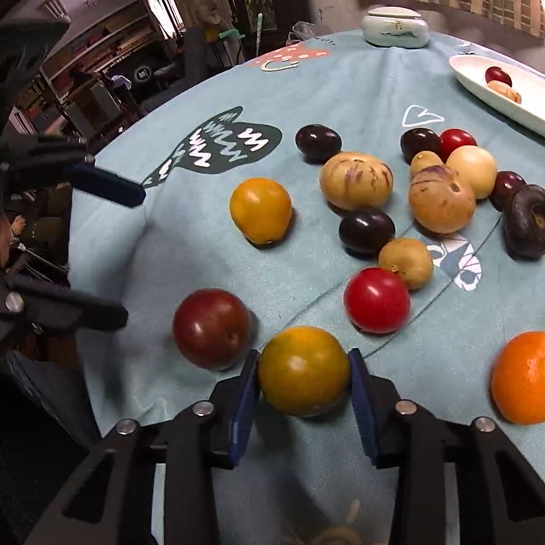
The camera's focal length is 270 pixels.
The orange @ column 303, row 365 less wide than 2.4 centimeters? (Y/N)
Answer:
N.
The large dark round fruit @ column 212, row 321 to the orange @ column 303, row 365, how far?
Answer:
I get 4.7 centimeters.
